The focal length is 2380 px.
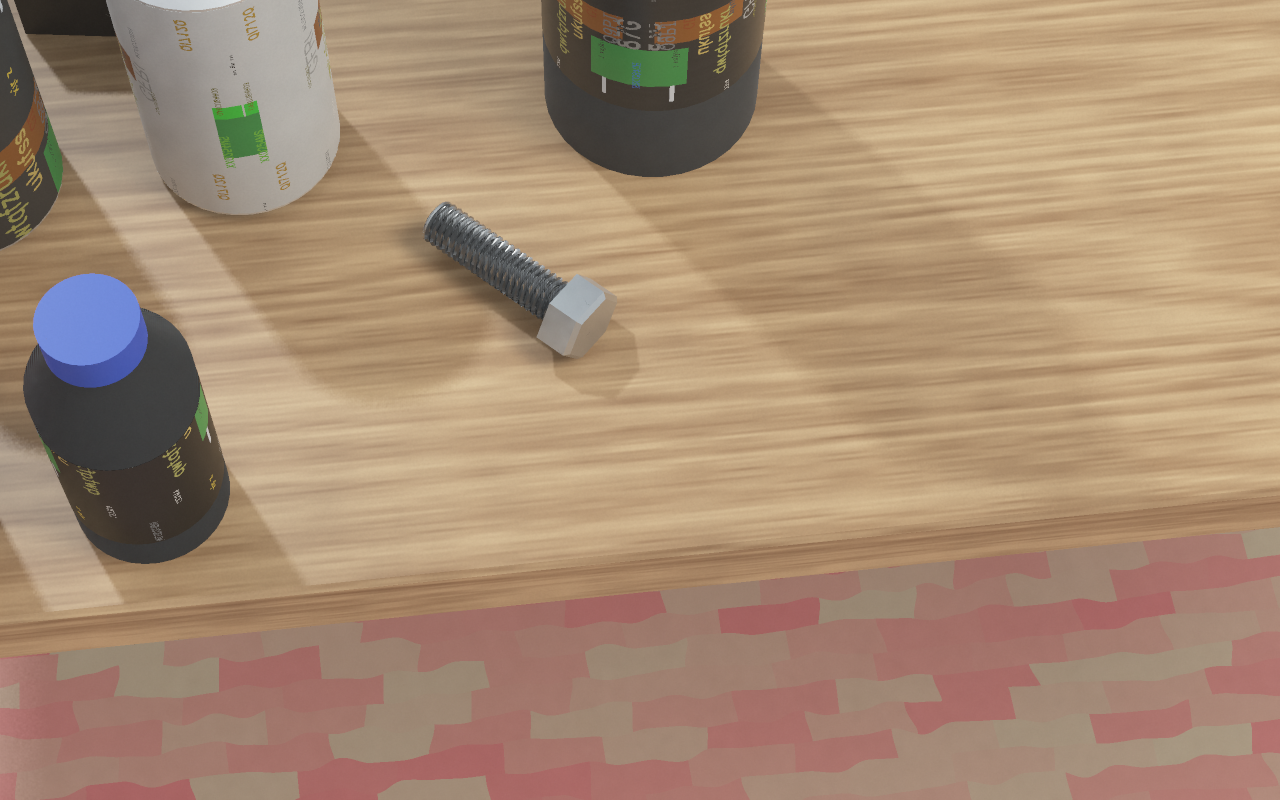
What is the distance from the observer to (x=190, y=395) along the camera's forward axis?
701 millimetres

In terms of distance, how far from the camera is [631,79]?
783 mm

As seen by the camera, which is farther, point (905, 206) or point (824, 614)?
point (824, 614)

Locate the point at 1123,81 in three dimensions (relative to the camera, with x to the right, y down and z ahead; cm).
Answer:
(17.3, -11.4, 85.5)

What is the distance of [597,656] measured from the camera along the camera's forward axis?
1.598 meters

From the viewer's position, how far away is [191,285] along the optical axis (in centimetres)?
80.9

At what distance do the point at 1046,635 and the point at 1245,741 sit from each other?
146mm

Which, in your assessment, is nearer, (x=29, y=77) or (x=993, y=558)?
(x=29, y=77)

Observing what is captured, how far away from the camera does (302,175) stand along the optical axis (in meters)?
0.812

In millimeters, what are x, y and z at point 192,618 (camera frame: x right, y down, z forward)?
(-144, 70, 764)

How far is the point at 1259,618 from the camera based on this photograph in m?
1.618

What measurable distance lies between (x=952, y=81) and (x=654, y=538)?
0.690ft

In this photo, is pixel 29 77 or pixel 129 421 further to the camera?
pixel 29 77

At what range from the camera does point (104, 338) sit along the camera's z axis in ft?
2.198

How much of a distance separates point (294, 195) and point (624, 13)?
141mm

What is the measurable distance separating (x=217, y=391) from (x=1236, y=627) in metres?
1.001

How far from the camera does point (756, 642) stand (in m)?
1.604
